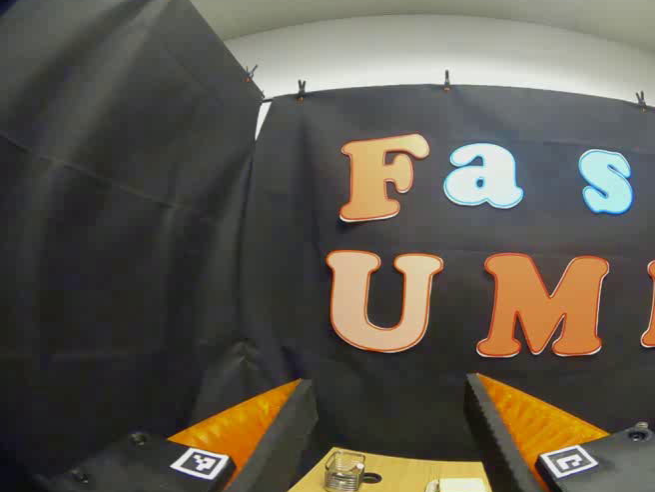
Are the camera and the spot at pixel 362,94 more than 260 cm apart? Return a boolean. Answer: False
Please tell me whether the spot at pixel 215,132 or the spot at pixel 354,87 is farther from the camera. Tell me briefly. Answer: I'd go with the spot at pixel 354,87.
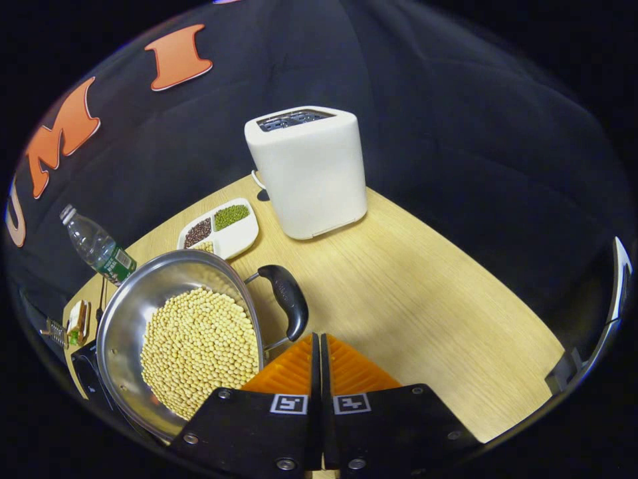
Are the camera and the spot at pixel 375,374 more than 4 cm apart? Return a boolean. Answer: True
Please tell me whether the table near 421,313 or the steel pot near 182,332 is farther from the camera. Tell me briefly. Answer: I'd go with the steel pot.
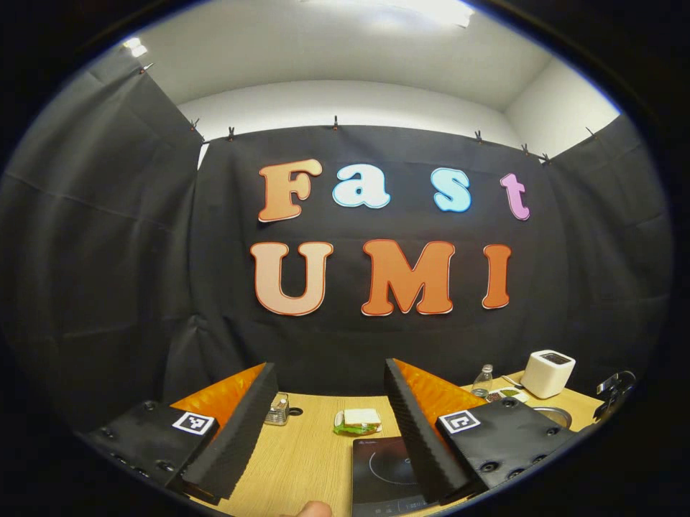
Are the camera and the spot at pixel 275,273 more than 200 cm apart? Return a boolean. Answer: False
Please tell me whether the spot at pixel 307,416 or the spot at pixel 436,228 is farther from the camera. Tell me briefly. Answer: I'd go with the spot at pixel 436,228.
